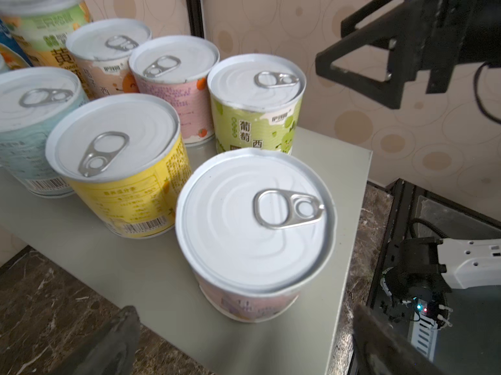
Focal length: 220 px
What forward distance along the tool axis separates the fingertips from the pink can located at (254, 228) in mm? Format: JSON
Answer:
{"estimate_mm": 22}
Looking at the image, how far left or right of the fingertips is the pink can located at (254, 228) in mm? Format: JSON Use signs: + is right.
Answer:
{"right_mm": 5}
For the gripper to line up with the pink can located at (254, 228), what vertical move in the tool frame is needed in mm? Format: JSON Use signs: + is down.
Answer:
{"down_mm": -29}
